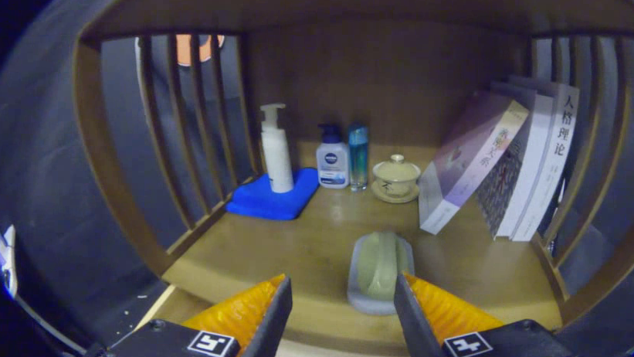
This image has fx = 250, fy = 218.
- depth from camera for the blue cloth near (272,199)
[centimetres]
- The distance between the lens and the blue cloth near (272,199) is 42.5 cm.
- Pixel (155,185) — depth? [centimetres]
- The z-distance from the camera to pixel (155,185) is 89.8 cm.
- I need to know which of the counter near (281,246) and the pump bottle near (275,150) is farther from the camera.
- When the counter near (281,246) and the pump bottle near (275,150) are compared by camera distance, the farther is the pump bottle.
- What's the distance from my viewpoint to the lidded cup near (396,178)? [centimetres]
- The distance between the lens and the lidded cup near (396,178) is 38.5 cm.
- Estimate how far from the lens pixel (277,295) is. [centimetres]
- Pixel (277,295) is at a depth of 11.6 cm.
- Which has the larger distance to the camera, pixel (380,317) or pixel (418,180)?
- Comparing pixel (380,317) with pixel (418,180), the object at greater depth is pixel (418,180).
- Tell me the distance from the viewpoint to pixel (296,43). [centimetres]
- Measured from the camera, pixel (296,43) is 38.2 cm away.
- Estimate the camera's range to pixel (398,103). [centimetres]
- Pixel (398,103) lies at roughly 39.3 cm from the camera.
